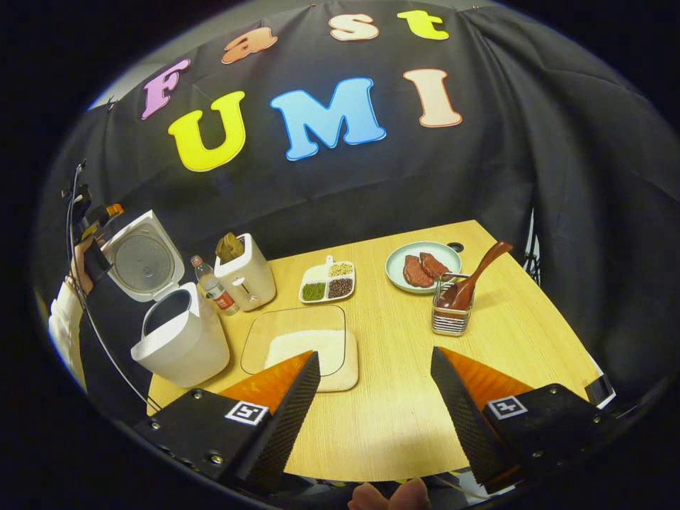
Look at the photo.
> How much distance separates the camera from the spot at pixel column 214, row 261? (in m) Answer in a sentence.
Its depth is about 0.875 meters.
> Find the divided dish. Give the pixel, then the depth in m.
column 327, row 282, 0.632 meters
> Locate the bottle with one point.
column 212, row 287
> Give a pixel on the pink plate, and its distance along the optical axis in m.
I'd need a view that shows the pink plate, and this one doesn't.
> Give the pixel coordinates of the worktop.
column 518, row 340
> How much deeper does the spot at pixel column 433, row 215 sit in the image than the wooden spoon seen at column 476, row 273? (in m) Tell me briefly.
0.471 meters behind.
